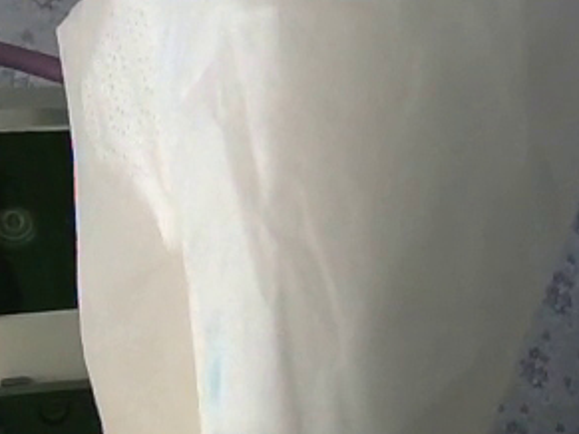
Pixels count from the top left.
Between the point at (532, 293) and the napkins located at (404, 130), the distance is 1.7cm.
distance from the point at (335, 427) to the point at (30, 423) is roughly 12.4cm
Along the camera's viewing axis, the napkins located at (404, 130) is 6.0cm out.
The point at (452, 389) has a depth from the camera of 6.0cm.
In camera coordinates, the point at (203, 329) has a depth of 6.5cm.
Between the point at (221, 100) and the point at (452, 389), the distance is 3.0cm.
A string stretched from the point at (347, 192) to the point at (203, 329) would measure 1.7cm.
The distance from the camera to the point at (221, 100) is 6.7cm.
